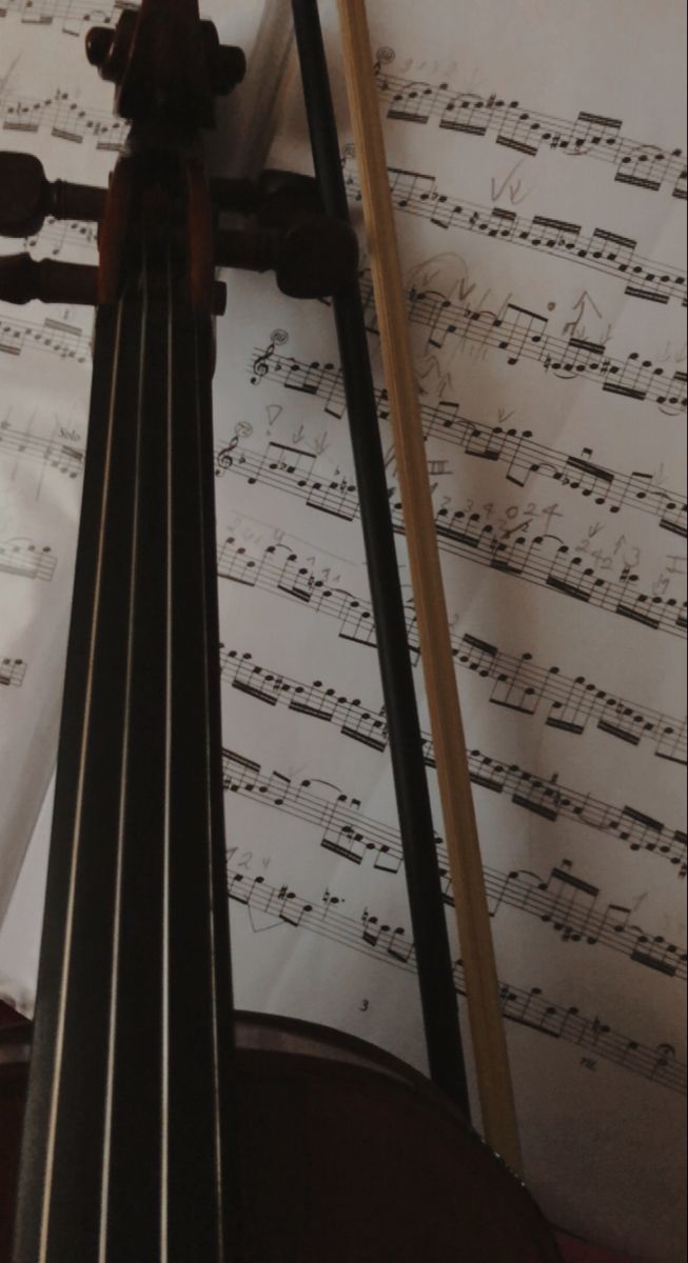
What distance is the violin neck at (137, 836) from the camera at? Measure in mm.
277 mm
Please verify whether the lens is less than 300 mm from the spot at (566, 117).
no
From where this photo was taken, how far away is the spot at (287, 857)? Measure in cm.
39.5 cm
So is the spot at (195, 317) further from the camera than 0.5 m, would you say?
no
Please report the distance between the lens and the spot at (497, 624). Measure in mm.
388 mm
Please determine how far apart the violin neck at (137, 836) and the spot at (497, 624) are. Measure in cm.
14.3 cm
